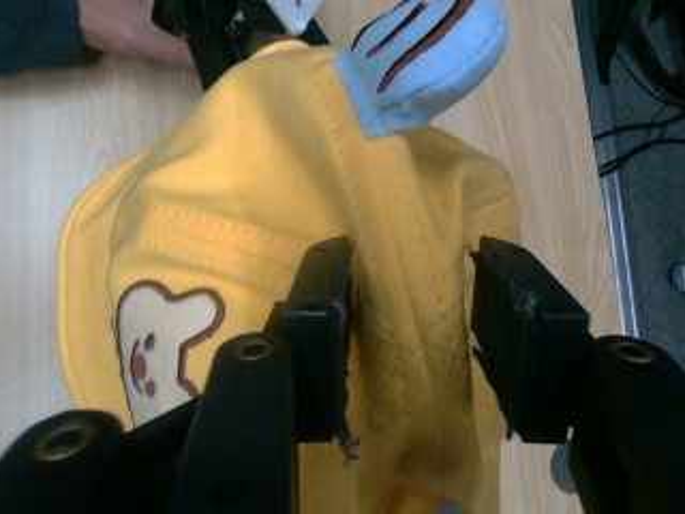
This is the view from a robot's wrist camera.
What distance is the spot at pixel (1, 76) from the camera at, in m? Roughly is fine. About 0.35 m.
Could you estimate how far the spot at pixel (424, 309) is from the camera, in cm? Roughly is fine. It's roughly 10 cm from the lens.
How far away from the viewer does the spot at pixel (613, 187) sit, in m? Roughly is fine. Roughly 1.26 m from the viewpoint.
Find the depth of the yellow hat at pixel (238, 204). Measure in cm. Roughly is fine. Its depth is about 12 cm.
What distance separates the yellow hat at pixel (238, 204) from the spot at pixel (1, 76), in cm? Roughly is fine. Around 34 cm, point to point.
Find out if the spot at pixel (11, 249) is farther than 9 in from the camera yes
